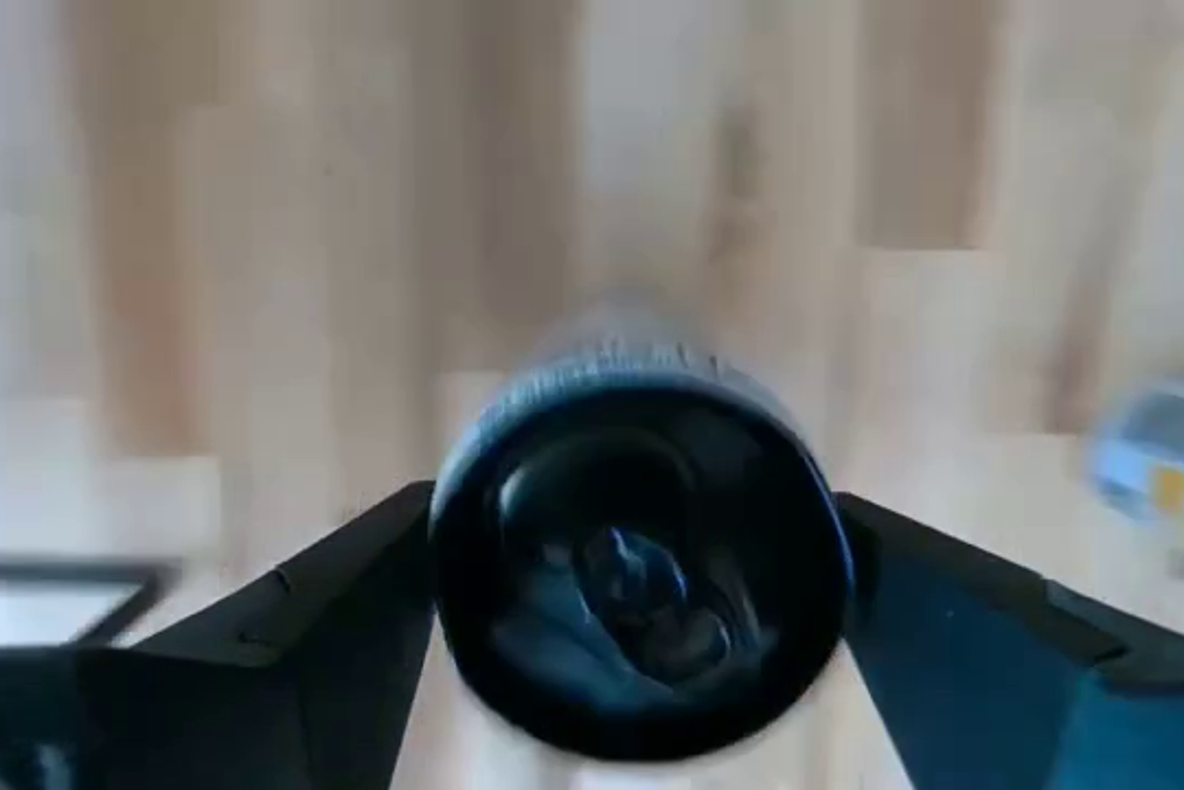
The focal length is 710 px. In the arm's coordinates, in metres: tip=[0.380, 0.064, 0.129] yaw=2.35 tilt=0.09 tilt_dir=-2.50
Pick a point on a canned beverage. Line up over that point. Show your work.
Canned beverage: at (643, 556)
Spot straight below the gripper: (650, 514)
Gap right in the image ≈ -0.003 m
Gap up in the image ≈ 0.003 m
Image right, in the arm's axes = (cos(yaw), sin(yaw)) = (cos(2.35), sin(2.35)) = (-0.703, 0.711)
Image up, in the arm's axes = (-sin(yaw), cos(yaw)) = (-0.711, -0.703)
Move = gap right · image right + gap up · image up = -0.003 · (-0.703, 0.711) + 0.003 · (-0.711, -0.703) = (0.000, -0.004) m
Target = tip + move = (0.380, 0.064) + (0.000, -0.004) = (0.380, 0.060) m
Length of the move = √(0.000² + (-0.004)²) = 0.004 m
Lined up already (within 0.02 m)? 0.004 < 0.02, so yes
